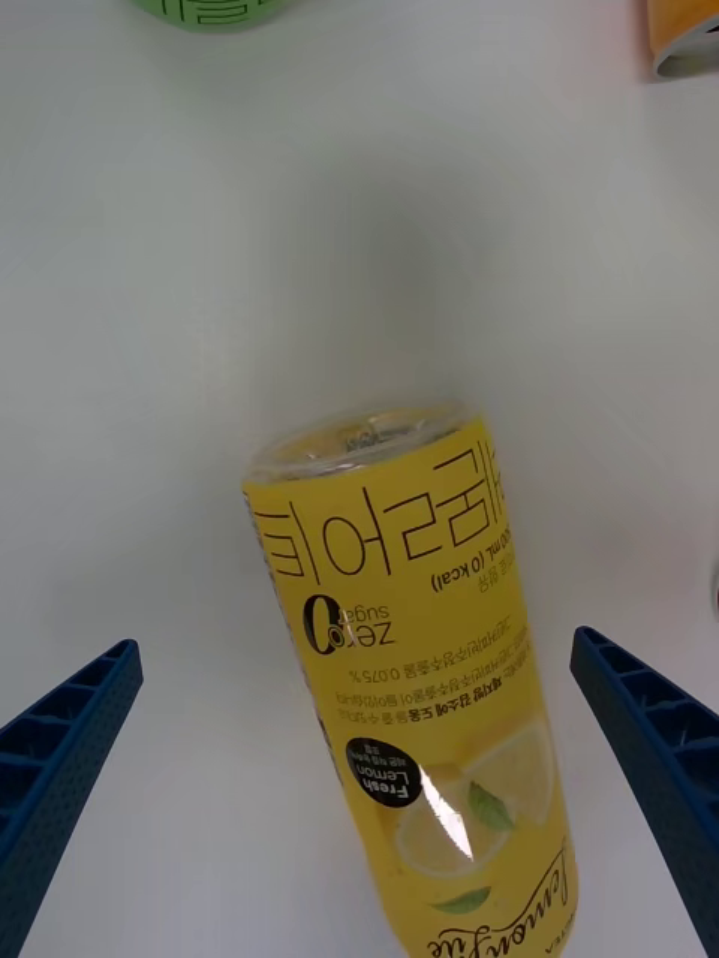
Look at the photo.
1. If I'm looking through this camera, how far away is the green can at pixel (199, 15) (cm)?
14.1 centimetres.
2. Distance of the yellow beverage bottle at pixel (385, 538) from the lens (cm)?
12.2 centimetres.
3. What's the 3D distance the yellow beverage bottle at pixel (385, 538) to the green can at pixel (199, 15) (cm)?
13.3 centimetres.
